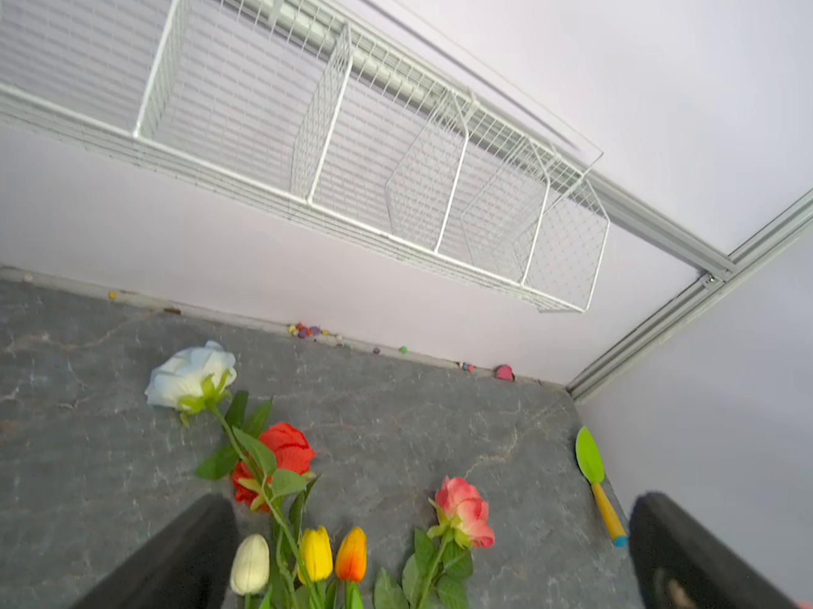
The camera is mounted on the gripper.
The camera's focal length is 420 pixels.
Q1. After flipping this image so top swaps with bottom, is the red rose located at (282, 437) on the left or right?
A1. Left

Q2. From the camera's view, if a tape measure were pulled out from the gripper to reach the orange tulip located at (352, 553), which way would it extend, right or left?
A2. Left

